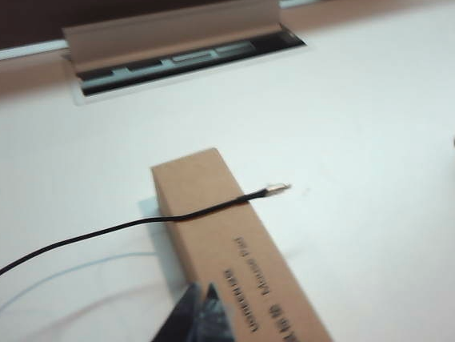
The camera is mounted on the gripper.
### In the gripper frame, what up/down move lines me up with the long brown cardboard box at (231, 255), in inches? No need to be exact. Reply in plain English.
The TCP, moving up or down in the gripper's frame to center on the long brown cardboard box at (231, 255), needs to go 5 inches down.

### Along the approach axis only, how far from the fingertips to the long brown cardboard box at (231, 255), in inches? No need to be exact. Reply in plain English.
The long brown cardboard box at (231, 255) is 6 inches ahead.

